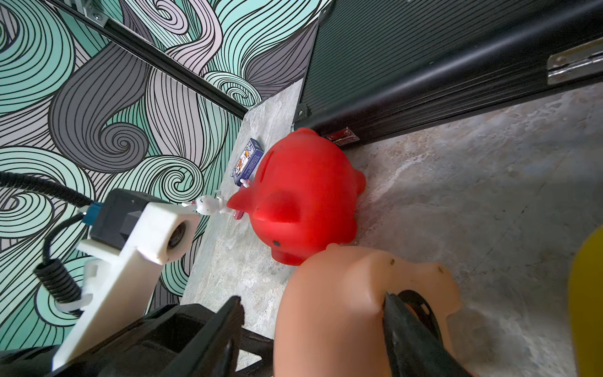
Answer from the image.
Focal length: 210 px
Align with the black plug at (420, 305): left or right?
=> right
